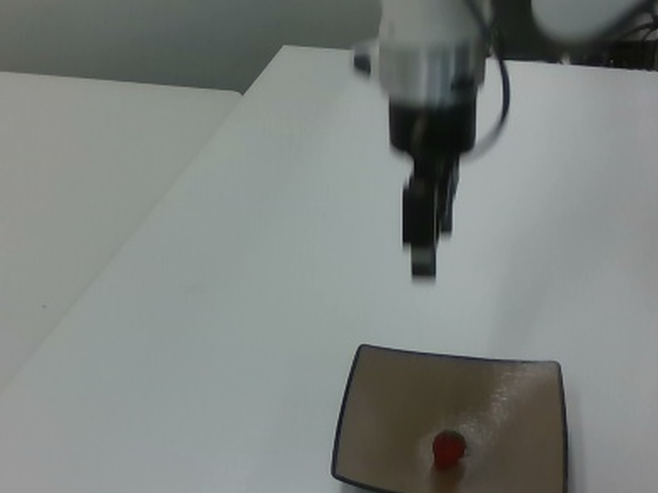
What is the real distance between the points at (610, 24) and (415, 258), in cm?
26.5
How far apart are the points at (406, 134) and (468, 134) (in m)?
0.05
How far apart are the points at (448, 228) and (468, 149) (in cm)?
12.7
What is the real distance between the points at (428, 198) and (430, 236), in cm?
3.5
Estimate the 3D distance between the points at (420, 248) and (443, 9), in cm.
19.9
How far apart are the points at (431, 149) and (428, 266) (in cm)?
10.6
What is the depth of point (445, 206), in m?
0.90
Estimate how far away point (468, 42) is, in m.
0.82
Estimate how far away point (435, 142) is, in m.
0.87
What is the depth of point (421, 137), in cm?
86.7
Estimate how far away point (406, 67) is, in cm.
83.4
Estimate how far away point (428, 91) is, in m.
0.84
